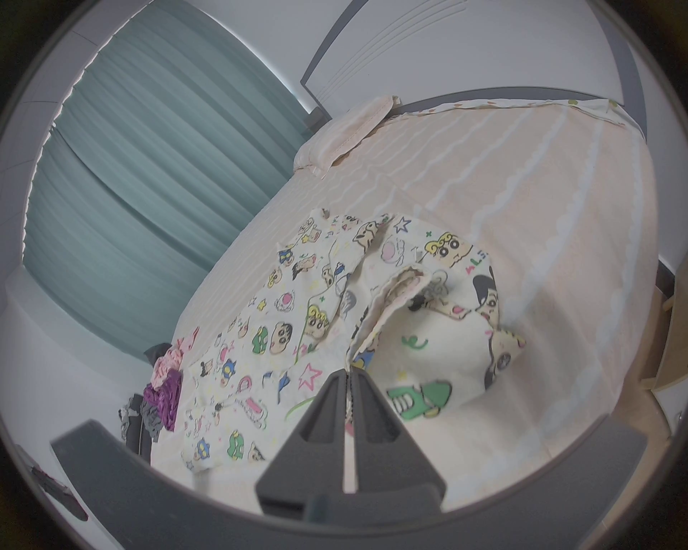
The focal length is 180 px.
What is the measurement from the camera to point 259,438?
164 millimetres

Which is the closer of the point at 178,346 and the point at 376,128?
the point at 376,128

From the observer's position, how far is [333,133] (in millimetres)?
592

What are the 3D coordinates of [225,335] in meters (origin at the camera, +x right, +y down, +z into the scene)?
(-0.271, 0.138, 0.372)

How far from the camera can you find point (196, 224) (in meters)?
1.241

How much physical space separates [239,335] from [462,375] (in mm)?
365

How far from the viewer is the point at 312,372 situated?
17.2cm

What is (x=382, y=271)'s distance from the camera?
0.687 feet

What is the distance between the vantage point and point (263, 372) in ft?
0.778

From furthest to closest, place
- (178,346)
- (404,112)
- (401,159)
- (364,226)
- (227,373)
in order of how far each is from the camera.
(178,346), (404,112), (401,159), (227,373), (364,226)

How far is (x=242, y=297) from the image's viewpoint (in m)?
0.461

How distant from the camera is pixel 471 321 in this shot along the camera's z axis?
10.1cm

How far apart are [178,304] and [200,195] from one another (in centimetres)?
106.9

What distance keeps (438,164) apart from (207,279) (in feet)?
4.565

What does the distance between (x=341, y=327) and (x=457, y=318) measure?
0.126 m

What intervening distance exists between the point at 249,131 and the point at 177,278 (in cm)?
140.5

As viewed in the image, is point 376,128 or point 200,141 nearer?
point 376,128

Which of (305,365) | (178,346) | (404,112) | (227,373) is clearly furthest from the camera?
(178,346)

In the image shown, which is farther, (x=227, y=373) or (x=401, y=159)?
(x=401, y=159)

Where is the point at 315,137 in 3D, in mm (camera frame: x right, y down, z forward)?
(-164, -788, 906)

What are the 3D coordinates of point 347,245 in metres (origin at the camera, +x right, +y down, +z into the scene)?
(0.005, -0.041, 0.251)

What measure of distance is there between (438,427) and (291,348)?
0.186m

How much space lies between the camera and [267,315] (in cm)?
30.6
